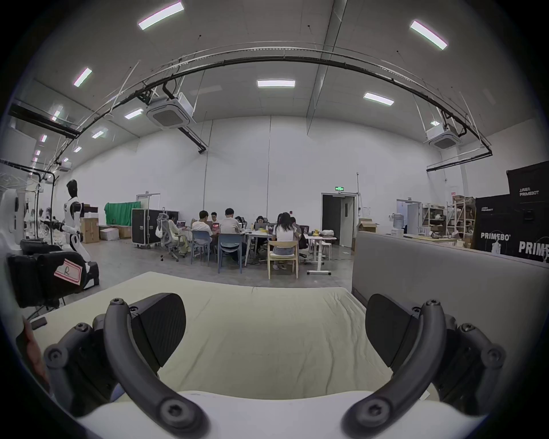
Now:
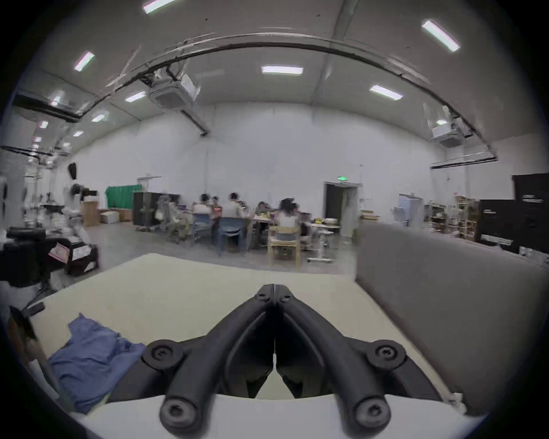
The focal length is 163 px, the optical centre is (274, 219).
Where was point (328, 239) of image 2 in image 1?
[326, 251]
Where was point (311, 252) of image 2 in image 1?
[310, 265]
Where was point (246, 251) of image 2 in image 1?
[245, 267]
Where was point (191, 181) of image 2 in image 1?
[189, 197]
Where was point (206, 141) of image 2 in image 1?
[204, 157]
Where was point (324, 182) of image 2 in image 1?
[322, 193]
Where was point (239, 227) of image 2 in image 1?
[238, 243]
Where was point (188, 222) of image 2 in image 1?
[188, 239]
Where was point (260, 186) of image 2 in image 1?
[258, 200]
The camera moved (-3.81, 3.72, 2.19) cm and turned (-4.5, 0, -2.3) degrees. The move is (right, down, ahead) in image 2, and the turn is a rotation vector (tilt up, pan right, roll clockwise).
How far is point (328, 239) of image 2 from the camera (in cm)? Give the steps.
Same point in image 1: (326, 251)
Lens distortion: small
Without the rotation = (326, 251) rotated by (4.5, 0, 2.3) degrees = (324, 240)
Disparity in x = 324 - 328 = -4 px, too small to triangulate
Estimated depth ~ 497.4 cm
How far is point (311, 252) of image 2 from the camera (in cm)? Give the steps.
Same point in image 1: (310, 265)
Lens distortion: small
Without the rotation = (310, 265) rotated by (4.5, 0, 2.3) degrees = (308, 253)
Disparity in x = 308 - 311 = -3 px, too small to triangulate
Estimated depth ~ 393.5 cm
